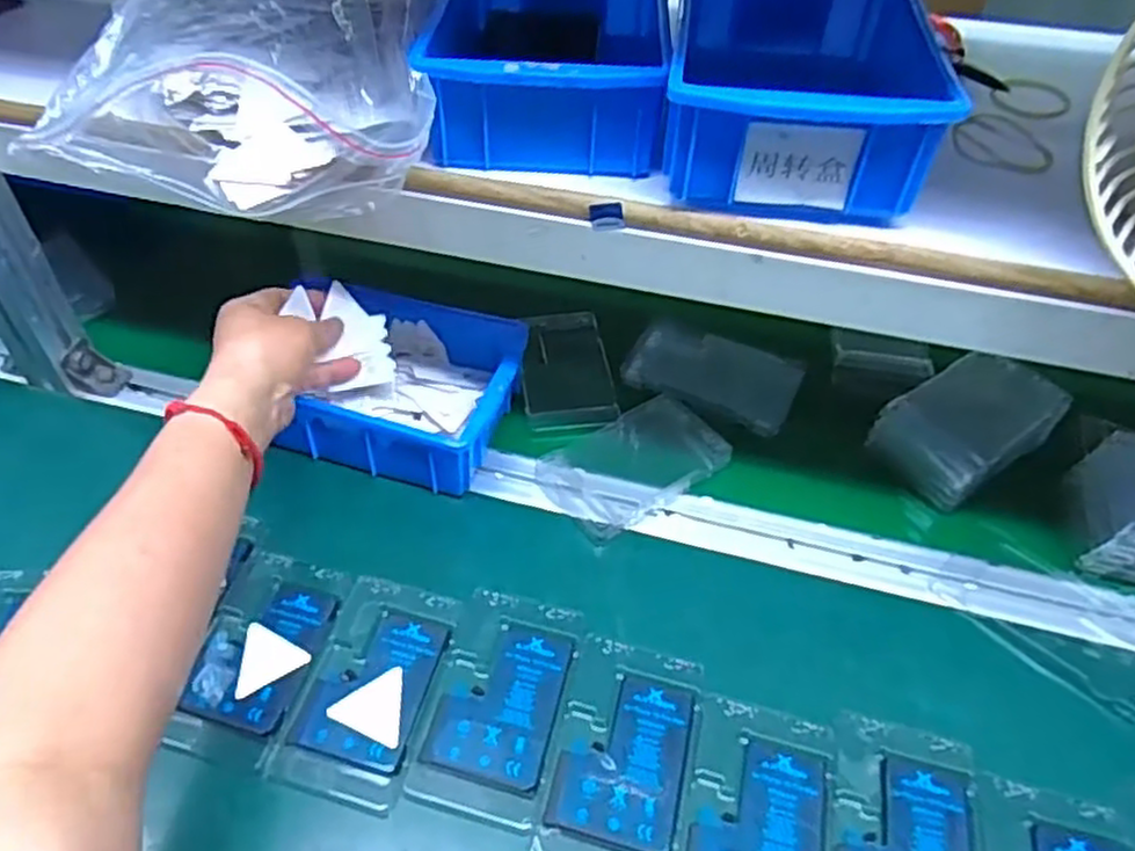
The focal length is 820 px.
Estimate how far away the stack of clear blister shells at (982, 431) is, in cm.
59.5
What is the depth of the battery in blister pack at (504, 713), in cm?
47.7
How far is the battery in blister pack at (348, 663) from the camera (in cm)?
48.7
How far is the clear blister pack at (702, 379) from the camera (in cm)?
65.7
